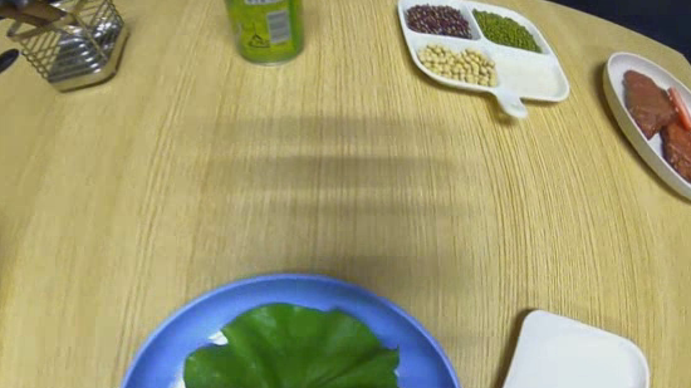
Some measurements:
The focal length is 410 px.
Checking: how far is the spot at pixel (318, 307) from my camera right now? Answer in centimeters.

23 centimeters or so.

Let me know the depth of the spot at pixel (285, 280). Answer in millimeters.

Roughly 230 millimeters from the viewpoint.

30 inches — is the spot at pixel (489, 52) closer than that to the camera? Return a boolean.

True

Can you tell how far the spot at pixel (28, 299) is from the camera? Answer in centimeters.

Estimated at 24 centimeters.

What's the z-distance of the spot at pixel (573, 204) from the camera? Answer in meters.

0.30 meters or so.

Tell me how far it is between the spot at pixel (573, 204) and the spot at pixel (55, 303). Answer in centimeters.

That's roughly 41 centimeters.

